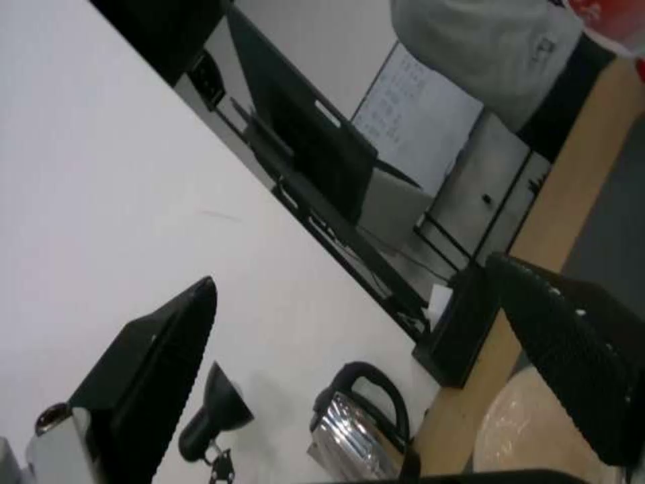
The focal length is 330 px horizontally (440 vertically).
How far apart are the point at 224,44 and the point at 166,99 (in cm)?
256.4

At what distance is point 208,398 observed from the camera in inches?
23.66

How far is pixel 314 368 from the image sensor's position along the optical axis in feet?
2.707

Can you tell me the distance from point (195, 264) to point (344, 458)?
0.528 metres

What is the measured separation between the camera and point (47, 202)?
894mm

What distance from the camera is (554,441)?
0.355 m

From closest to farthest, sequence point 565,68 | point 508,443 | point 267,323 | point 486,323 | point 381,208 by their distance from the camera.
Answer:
point 508,443
point 486,323
point 267,323
point 565,68
point 381,208

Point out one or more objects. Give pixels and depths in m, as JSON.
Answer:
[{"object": "beige bowl", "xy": [538, 430], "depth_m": 0.371}]

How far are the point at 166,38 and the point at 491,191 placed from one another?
3.038 metres

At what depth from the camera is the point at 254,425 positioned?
0.807 metres

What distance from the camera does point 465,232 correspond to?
283.2 centimetres

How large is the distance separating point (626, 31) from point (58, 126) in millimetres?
1335

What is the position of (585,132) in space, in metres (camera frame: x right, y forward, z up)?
(0.666, 0.814, 0.214)

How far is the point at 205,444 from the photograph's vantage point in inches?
23.36

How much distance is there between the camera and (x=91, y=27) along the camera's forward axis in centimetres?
97.0

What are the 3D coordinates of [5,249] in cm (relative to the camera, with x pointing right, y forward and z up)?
(-86.8, 87.4, -0.9)

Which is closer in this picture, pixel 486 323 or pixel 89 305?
pixel 486 323

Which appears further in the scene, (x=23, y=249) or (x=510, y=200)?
(x=510, y=200)
